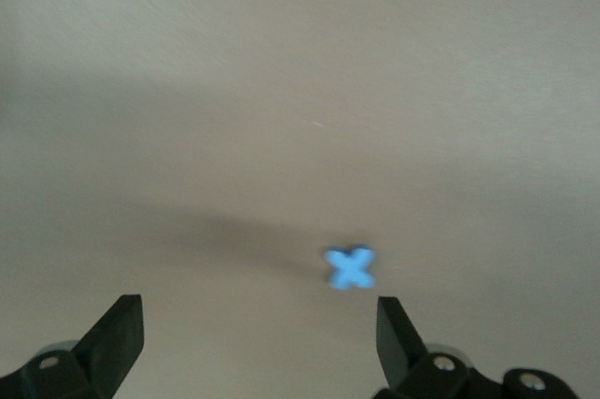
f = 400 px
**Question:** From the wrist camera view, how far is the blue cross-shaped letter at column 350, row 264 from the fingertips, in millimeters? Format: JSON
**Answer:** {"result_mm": 82}

